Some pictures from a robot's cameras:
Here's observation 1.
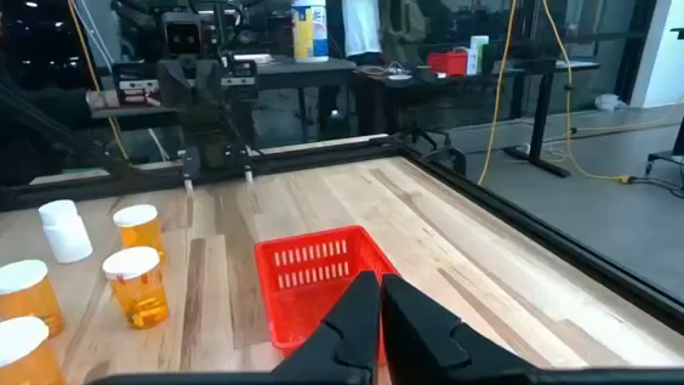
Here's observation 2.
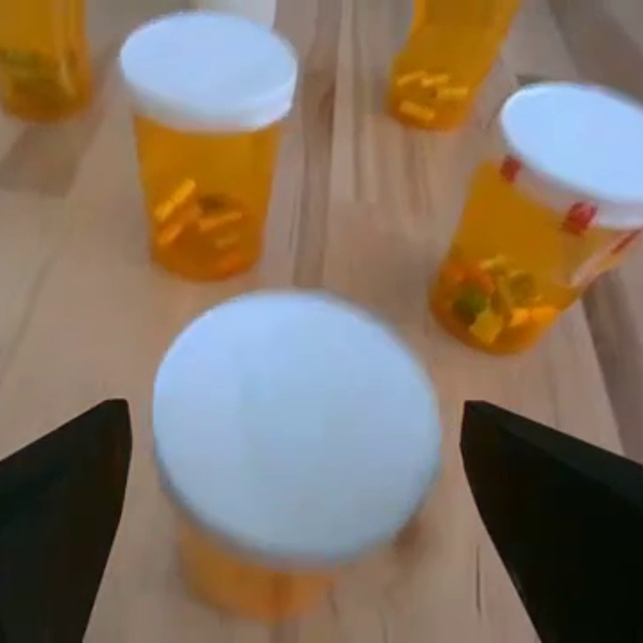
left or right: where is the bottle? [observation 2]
right

